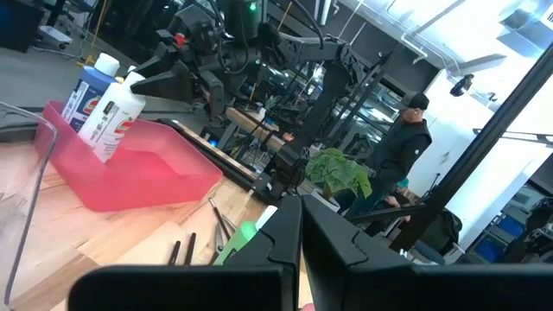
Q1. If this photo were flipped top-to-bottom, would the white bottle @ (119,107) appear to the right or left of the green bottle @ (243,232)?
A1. Left

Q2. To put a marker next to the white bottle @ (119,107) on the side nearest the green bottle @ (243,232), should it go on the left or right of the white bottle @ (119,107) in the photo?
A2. Right

